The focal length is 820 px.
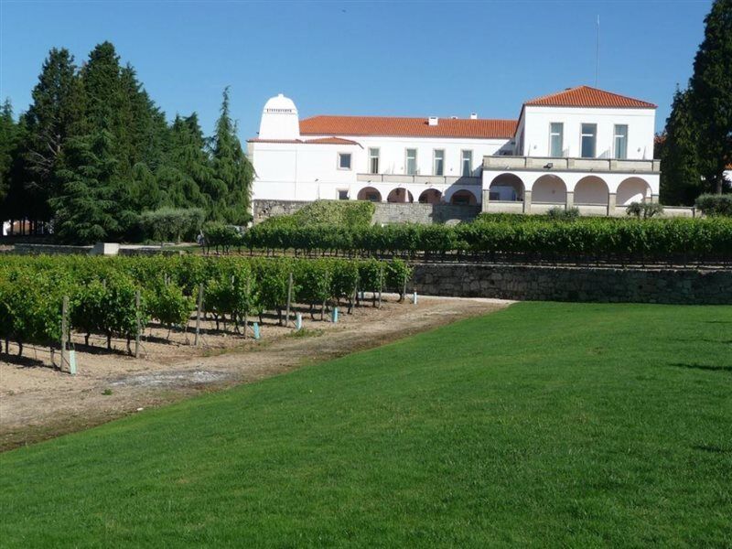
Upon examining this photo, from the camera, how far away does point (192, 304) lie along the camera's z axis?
21953 millimetres

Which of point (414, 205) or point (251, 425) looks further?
point (414, 205)

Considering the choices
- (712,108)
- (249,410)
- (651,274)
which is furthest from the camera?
(712,108)

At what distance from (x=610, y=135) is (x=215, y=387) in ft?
167

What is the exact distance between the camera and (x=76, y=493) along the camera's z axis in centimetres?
769

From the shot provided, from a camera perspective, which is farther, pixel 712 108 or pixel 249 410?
pixel 712 108

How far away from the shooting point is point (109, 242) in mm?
56094

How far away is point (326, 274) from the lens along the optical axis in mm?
28953

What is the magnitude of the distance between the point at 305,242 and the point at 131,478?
117ft

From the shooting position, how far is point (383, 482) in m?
6.70

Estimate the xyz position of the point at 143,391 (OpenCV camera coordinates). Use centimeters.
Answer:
(-425, 223, 1557)

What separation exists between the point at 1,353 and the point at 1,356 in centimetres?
34

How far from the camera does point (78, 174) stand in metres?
55.5

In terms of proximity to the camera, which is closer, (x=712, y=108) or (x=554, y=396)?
(x=554, y=396)

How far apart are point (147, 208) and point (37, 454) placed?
51.3m

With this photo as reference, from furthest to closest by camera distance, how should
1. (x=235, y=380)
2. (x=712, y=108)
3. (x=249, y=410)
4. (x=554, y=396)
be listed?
1. (x=712, y=108)
2. (x=235, y=380)
3. (x=249, y=410)
4. (x=554, y=396)

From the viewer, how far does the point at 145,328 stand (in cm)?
2338

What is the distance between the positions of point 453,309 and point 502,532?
27.0 meters

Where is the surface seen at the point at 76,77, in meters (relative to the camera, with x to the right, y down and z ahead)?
(-22.53, -15.34, 63.50)

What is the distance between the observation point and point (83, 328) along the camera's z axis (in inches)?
832

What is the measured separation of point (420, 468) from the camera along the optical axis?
697 centimetres

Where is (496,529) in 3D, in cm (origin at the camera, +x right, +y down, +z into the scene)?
(88, 172, 550)

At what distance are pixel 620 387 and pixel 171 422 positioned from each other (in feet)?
20.1
